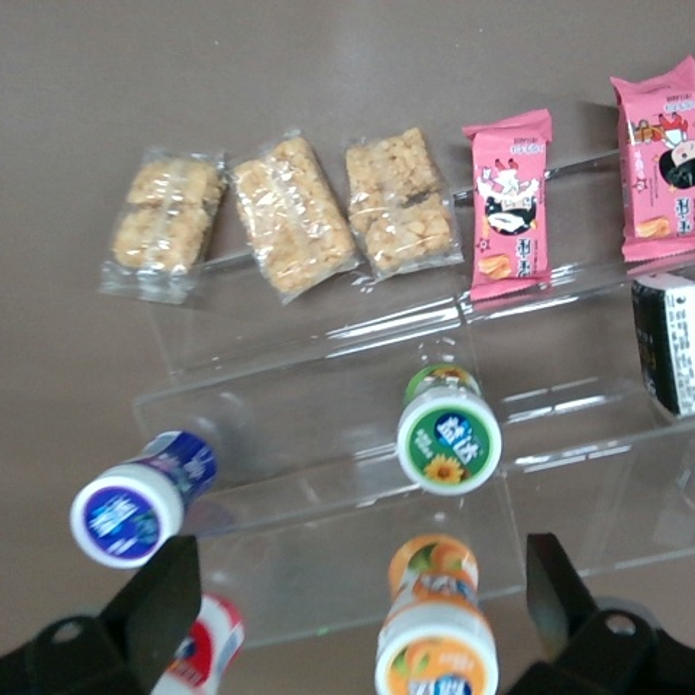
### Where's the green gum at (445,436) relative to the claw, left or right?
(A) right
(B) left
A

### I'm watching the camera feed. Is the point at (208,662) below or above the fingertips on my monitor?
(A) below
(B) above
A

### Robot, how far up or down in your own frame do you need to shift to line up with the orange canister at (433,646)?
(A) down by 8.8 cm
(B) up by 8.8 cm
A

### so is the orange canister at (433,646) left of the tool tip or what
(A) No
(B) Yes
A

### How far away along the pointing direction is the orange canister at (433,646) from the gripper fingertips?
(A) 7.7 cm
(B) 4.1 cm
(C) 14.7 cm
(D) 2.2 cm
A

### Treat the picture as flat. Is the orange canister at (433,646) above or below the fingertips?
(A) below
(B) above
A

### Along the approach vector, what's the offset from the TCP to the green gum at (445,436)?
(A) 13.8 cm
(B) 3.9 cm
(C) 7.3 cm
A

